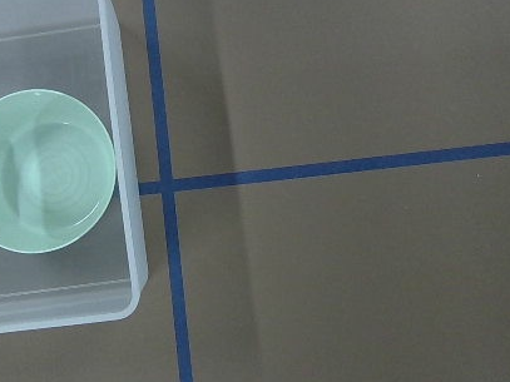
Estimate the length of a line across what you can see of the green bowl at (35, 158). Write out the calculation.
True span ≈ 12.2 cm
Edge pixels: (35, 89), (35, 252)
Span in the image = 252 - 89 = 163 px
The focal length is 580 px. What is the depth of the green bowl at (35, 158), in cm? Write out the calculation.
Depth = focal length × true span / span in the image = 580 × 12.2 / 163 = 43.4 cm
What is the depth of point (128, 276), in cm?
46.1
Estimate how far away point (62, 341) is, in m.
0.459
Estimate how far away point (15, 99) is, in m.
0.440
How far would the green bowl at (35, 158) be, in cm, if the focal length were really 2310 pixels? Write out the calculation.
Depth = focal length × true span / span in the image = 2310 × 12.2 / 163 = 172.9 cm
